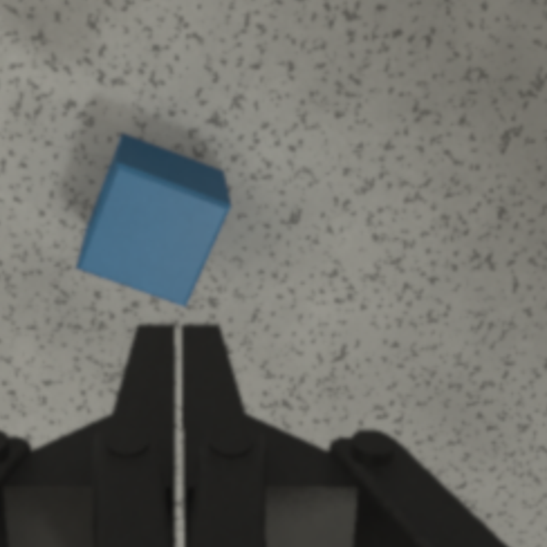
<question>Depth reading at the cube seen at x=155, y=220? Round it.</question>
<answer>7 in</answer>
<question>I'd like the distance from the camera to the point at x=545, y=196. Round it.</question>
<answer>9 in</answer>
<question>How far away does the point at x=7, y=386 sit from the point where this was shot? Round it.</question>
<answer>9 in</answer>
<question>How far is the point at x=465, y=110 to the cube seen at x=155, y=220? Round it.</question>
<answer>3 in</answer>
